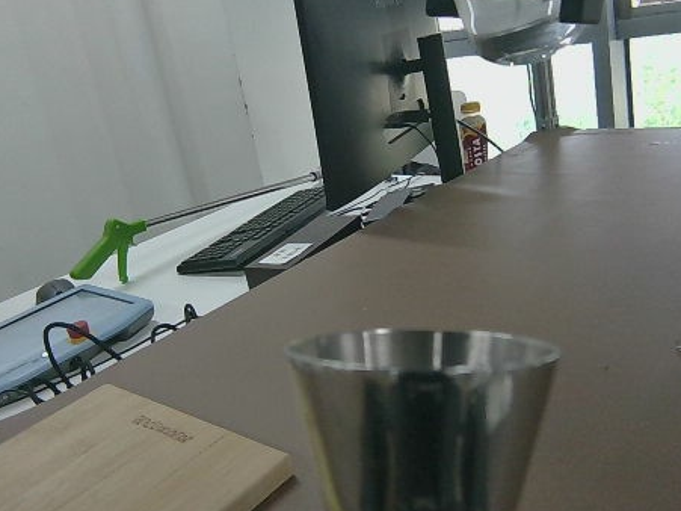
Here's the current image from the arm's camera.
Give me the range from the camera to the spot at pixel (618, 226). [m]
About 0.824 metres from the camera.
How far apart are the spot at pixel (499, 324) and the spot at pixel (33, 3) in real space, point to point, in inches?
That's roughly 97.4 inches.
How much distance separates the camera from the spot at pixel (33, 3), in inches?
Maybe 100.1 inches.
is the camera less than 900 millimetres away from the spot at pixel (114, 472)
Yes.
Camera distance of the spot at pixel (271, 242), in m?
1.314 metres.
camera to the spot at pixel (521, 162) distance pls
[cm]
Somewhere near 118.2 centimetres.
